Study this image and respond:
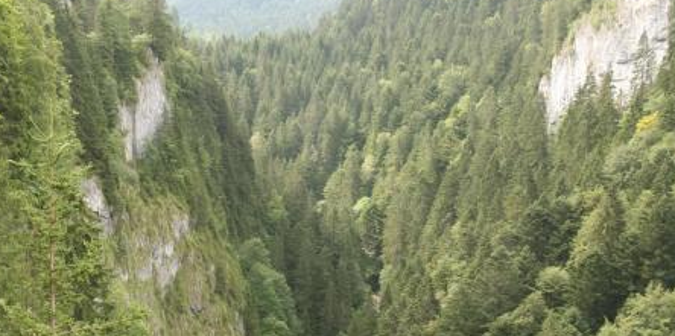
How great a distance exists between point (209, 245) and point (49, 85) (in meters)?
42.1

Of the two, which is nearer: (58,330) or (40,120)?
(58,330)

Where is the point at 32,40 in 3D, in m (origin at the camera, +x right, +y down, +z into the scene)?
(-10.29, -4.30, 27.98)

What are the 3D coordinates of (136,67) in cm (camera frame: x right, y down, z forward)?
(-1670, -829, 6890)

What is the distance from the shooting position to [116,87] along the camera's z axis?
6222 centimetres

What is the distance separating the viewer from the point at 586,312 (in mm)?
55155

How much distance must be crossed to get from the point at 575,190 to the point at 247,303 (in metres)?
30.2

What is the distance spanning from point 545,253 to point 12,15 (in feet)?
167

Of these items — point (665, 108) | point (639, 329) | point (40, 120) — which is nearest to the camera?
point (40, 120)

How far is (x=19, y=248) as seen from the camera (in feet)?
58.7

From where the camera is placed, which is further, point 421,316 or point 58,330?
point 421,316

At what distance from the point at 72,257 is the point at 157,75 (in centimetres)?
5493

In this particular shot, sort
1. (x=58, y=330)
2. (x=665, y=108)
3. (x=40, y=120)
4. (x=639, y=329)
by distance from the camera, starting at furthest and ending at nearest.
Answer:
(x=665, y=108)
(x=639, y=329)
(x=40, y=120)
(x=58, y=330)

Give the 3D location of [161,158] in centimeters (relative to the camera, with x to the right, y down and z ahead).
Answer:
(-1457, -74, 6885)

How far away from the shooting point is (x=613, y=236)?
2268 inches

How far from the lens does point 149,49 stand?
73898 millimetres

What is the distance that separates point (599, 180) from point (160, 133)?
3748cm

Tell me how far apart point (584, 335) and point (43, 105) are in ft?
123

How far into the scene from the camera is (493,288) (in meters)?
58.6

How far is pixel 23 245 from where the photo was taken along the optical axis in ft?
58.5

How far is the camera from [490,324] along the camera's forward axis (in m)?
56.0

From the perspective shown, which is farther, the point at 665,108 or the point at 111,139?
the point at 665,108

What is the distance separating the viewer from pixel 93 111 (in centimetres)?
5210
